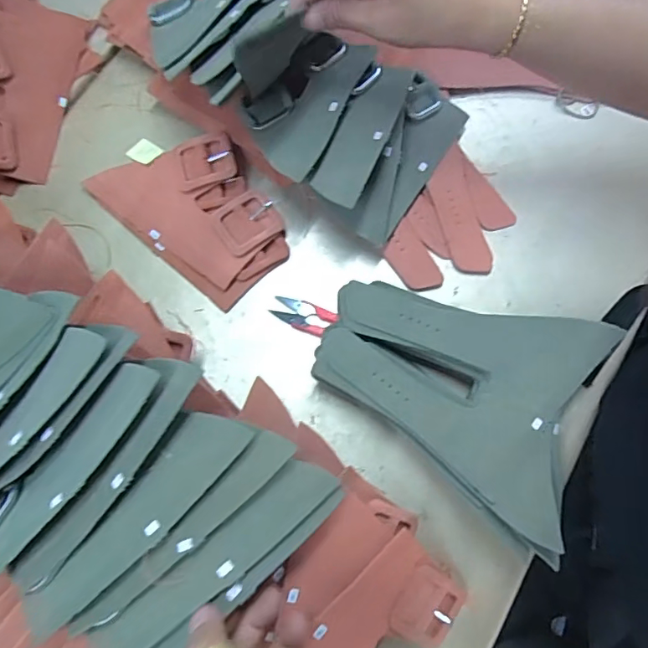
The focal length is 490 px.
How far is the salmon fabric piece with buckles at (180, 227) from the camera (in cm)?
41.9
